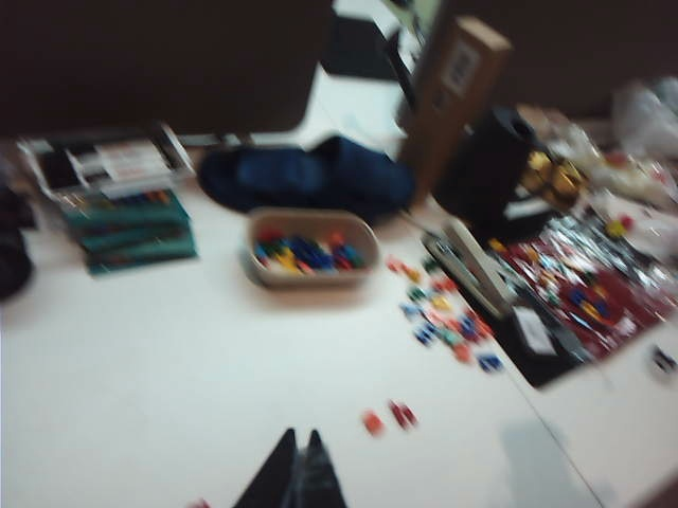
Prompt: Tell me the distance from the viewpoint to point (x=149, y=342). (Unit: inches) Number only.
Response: 21.5

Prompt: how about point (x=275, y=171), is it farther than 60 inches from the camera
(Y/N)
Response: N

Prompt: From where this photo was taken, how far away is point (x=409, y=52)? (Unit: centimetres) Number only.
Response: 126.8

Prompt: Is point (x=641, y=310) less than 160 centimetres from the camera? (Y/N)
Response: Y

